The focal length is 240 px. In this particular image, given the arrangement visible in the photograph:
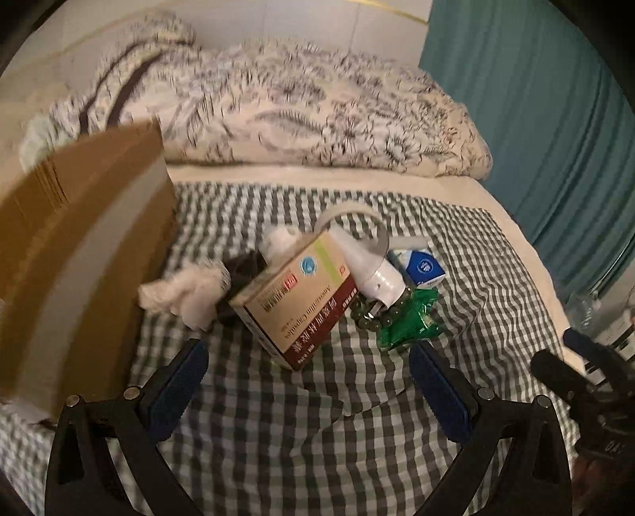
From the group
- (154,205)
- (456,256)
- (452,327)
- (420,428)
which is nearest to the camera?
(420,428)

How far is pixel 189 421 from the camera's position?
0.15 m

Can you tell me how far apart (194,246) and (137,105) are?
0.33 meters

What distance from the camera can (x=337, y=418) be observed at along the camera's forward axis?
17.2 cm

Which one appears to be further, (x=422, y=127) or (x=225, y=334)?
(x=422, y=127)

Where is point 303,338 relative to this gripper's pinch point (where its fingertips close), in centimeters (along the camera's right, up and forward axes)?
(-0.3, -1.9, 6.3)

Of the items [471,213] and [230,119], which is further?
[471,213]

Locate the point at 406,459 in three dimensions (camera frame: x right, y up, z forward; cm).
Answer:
(8.6, -16.2, 15.5)

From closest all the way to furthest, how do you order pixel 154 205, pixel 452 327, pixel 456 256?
1. pixel 154 205
2. pixel 452 327
3. pixel 456 256

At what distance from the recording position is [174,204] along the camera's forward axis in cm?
25.7

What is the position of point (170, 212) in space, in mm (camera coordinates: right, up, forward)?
(-160, 70, 247)

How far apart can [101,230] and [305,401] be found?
20.2 cm

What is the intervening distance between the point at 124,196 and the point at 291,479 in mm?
257

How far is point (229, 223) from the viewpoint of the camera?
1.009 feet

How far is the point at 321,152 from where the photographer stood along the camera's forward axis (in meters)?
0.41

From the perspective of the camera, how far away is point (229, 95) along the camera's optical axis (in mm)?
338

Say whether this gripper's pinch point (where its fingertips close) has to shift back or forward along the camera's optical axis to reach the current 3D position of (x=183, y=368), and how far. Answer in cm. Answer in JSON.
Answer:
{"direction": "back", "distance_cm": 4.6}

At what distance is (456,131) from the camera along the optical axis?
1.568 ft

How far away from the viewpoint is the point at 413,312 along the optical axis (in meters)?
0.22

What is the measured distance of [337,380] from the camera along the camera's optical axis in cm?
19.3

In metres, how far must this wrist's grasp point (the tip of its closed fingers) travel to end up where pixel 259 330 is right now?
0.06

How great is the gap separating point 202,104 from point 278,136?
0.510 ft

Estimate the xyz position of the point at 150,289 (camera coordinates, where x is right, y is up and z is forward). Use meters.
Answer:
(-0.141, -0.015, 0.186)

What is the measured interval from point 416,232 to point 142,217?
0.35 meters

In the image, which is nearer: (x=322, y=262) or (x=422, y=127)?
(x=322, y=262)

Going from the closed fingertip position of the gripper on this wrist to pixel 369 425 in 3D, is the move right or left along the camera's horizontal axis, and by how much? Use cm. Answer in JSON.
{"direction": "right", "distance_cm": 5.3}

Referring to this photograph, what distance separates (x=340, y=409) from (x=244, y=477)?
97mm
